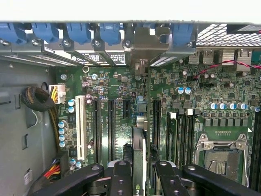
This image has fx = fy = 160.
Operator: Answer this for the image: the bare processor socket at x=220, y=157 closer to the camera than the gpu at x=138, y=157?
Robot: no
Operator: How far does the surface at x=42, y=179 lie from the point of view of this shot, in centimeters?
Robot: Close to 17.6 cm.
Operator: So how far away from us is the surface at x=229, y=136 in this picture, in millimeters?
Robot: About 225 mm from the camera.
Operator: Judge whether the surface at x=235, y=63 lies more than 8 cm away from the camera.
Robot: yes
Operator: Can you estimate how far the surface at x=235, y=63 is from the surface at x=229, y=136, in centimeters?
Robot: About 10.4 cm.
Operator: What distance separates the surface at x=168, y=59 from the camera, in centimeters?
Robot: I'd say 13.4 cm.
